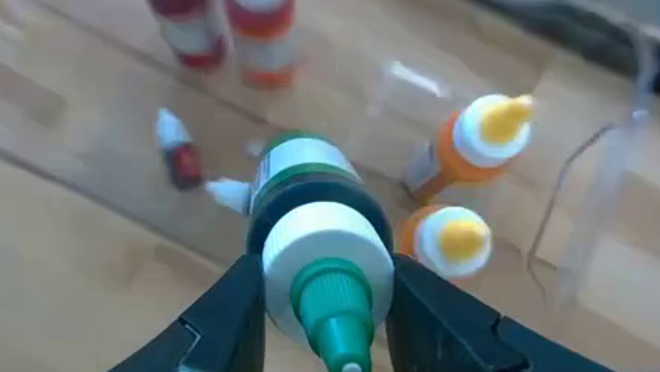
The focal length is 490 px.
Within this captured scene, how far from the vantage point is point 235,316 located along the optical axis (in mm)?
74

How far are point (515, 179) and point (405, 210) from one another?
6.9 cm

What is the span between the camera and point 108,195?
287mm

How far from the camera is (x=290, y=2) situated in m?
0.236

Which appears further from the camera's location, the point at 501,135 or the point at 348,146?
the point at 348,146

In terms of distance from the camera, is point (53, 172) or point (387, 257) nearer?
point (387, 257)

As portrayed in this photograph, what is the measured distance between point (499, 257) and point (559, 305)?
0.043 m

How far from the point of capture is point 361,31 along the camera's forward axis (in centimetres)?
32.0

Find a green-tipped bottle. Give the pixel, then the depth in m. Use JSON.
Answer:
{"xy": [317, 223], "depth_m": 0.096}

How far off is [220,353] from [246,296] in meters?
0.019

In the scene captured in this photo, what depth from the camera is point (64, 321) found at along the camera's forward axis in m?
0.270

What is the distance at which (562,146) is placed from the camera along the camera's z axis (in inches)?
12.33

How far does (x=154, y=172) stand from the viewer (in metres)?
0.292

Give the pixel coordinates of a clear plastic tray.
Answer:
[594,187]

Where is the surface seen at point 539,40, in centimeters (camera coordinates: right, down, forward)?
(13.2, -9.2, 32.6)

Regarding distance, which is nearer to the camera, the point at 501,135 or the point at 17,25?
the point at 501,135

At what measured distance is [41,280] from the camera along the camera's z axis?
0.898ft

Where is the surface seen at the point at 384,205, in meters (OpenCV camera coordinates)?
(0.032, 0.012, 0.297)

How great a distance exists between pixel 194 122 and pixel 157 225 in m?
0.067
